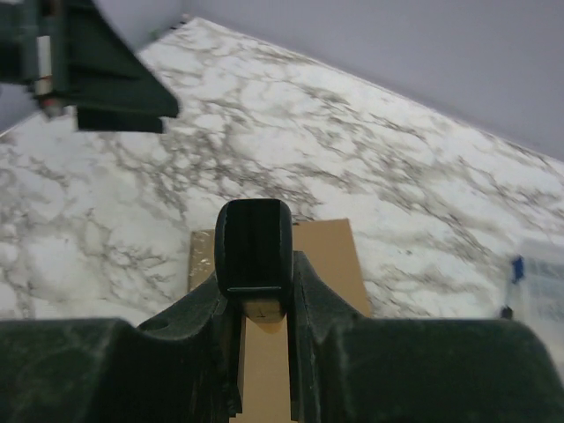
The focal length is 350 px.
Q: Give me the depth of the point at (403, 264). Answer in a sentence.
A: The camera is separated from the point at (403, 264) by 44.2 cm.
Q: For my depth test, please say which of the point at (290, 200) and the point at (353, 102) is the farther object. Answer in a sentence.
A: Of the point at (290, 200) and the point at (353, 102), the more distant from the viewpoint is the point at (353, 102).
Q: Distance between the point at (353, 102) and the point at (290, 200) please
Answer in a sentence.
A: The Euclidean distance from the point at (353, 102) to the point at (290, 200) measures 24.6 cm.
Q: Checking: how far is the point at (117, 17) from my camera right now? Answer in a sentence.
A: The estimated depth of the point at (117, 17) from the camera is 69.7 cm.
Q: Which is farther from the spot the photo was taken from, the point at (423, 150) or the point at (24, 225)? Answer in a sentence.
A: Looking at the point at (423, 150) and the point at (24, 225), the one further back is the point at (423, 150).
